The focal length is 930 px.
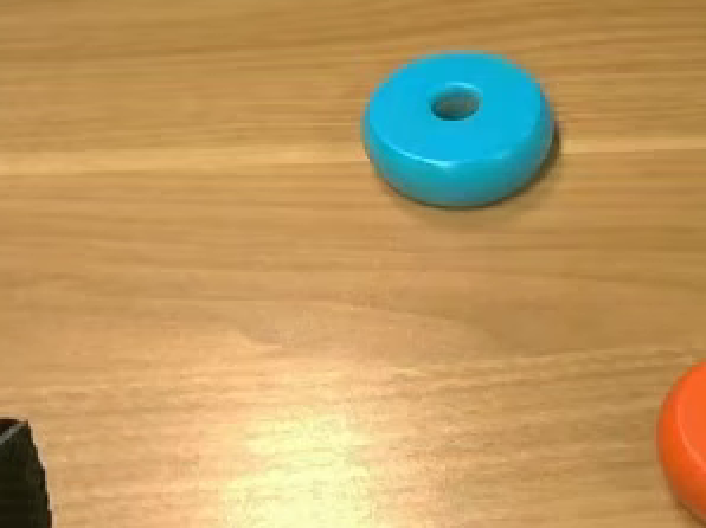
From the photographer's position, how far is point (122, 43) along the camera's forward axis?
38.0cm

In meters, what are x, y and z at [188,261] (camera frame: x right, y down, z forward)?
(-0.049, -0.001, 0.295)

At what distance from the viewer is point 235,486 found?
0.792ft

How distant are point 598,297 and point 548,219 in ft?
0.11

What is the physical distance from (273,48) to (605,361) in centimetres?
18.8

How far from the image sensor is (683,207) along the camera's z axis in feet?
0.91

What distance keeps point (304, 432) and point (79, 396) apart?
0.212ft

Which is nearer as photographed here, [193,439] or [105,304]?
[193,439]

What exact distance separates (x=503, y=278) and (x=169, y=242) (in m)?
0.11

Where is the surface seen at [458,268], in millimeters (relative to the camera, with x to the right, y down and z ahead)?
(32, 1, 275)

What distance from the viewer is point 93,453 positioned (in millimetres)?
254

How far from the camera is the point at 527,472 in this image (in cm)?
22.9

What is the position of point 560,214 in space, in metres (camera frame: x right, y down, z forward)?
(0.064, -0.015, 0.283)

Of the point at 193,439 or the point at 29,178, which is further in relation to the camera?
the point at 29,178

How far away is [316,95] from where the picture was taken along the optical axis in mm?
340

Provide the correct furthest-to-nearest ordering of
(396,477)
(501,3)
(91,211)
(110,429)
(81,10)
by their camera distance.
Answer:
(81,10) > (501,3) > (91,211) > (110,429) > (396,477)

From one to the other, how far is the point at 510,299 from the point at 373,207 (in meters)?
0.06

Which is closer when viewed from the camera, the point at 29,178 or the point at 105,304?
the point at 105,304

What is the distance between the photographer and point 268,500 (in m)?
0.24

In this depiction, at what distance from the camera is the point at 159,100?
0.35m

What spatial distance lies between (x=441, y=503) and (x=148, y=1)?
263mm

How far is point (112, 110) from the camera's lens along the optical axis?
0.35 metres

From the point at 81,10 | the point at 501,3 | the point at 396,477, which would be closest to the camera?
the point at 396,477
